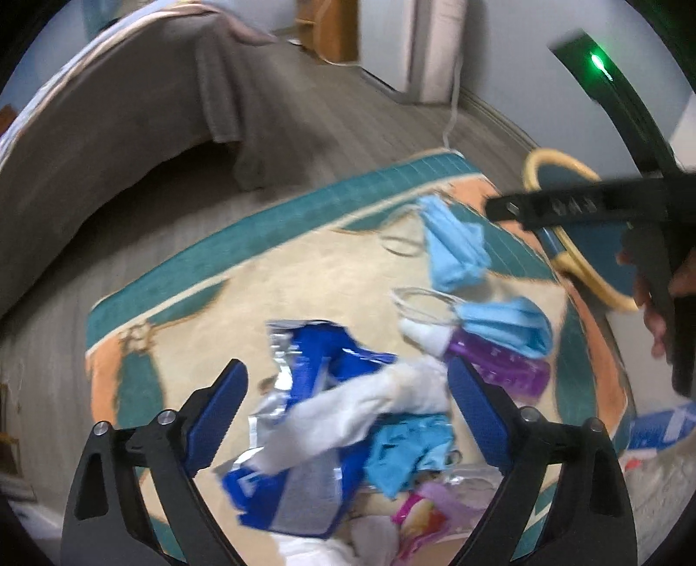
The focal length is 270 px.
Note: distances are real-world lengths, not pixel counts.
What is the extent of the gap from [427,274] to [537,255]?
0.123m

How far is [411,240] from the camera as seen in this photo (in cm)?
23.2

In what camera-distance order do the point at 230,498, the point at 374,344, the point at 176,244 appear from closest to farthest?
1. the point at 230,498
2. the point at 374,344
3. the point at 176,244

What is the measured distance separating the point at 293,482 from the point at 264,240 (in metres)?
0.190

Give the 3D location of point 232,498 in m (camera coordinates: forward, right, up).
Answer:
(0.110, -0.069, -0.124)

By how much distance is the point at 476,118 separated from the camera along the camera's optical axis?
2.539 ft

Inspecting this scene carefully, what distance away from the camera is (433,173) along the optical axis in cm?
26.1

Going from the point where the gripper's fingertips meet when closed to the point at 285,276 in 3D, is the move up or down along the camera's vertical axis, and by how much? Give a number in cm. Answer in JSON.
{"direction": "up", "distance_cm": 4.4}

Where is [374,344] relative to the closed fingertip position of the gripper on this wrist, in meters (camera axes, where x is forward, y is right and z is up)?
(0.068, 0.020, -0.008)

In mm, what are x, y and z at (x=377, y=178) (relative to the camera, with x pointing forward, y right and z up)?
(254, 29, 110)

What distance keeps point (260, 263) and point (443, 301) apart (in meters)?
0.157

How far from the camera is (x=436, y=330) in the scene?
0.179 meters

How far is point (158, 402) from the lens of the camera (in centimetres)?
17.2

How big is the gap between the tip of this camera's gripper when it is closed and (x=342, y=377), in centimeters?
3.7

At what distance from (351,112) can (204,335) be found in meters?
0.850

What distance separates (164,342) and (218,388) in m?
0.157

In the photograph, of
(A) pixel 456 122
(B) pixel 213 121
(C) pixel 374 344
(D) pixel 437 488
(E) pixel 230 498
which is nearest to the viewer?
(E) pixel 230 498

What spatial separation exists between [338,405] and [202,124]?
1.905ft

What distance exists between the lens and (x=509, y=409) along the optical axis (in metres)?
0.069

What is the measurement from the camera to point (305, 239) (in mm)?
230

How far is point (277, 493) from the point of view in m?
0.107

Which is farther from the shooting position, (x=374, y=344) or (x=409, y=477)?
(x=374, y=344)

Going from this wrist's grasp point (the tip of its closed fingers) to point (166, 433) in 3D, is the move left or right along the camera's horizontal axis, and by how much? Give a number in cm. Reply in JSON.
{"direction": "left", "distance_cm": 5.4}

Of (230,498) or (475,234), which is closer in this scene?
(230,498)

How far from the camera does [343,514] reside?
0.119m

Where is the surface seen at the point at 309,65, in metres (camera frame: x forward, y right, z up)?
(1.048, -0.207, 1.173)
